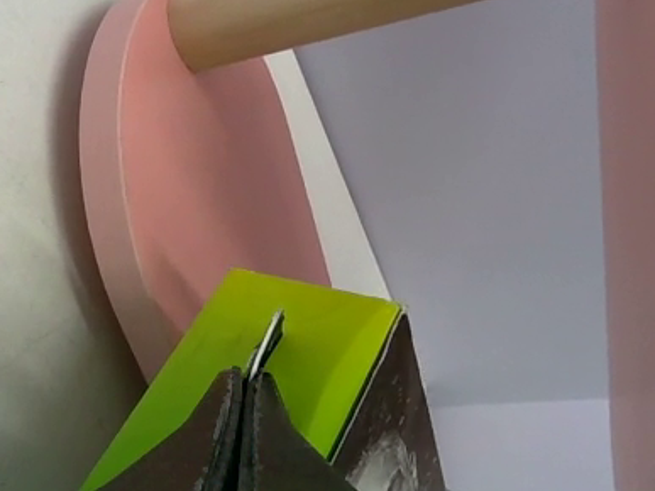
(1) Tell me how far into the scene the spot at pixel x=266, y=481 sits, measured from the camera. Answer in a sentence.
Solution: In this image, the depth of the spot at pixel x=266, y=481 is roughly 81 mm.
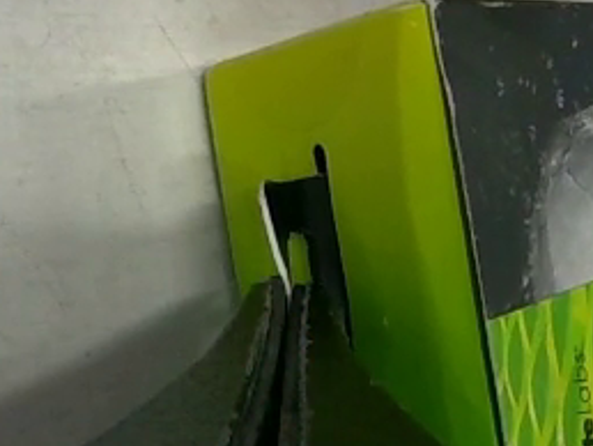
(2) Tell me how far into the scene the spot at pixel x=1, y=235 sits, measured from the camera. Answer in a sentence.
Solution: In this image, the depth of the spot at pixel x=1, y=235 is roughly 141 mm.
